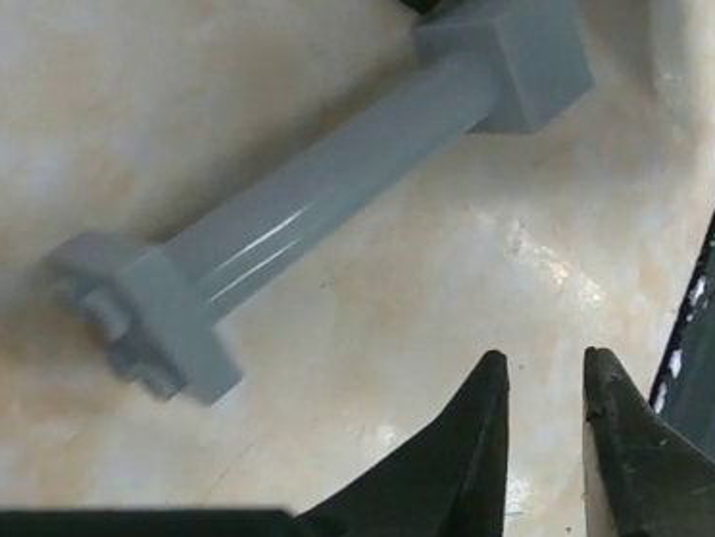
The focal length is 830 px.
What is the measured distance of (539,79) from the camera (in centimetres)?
21.0

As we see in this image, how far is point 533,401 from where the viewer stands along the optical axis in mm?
273

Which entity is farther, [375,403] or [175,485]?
[375,403]

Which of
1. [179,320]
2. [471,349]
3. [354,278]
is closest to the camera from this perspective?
[179,320]

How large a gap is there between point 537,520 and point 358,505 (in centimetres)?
21.6

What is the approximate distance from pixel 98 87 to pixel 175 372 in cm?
6.0

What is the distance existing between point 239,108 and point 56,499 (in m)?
0.091

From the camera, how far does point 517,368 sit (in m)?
0.266

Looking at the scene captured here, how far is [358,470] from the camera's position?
0.232 meters

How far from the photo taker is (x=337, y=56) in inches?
8.34

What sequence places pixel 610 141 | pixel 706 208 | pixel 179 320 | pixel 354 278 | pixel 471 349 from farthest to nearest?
pixel 706 208
pixel 610 141
pixel 471 349
pixel 354 278
pixel 179 320

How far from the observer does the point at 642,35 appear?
284mm

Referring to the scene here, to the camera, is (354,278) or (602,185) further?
(602,185)

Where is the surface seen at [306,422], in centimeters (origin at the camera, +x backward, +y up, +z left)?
(-22.0, -3.9, 1.2)

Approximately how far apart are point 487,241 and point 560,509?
0.348 feet

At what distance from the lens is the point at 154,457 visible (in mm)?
197

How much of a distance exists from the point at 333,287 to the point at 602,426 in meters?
0.126

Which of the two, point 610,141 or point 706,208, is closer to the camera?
point 610,141

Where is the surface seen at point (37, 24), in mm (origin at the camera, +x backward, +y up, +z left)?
(-173, 46, 59)

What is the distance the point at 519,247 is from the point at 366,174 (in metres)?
0.083

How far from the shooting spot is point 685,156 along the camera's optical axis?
309 millimetres

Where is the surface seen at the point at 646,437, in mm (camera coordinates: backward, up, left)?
(-95, -20, -35)

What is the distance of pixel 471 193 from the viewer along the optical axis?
0.244 m
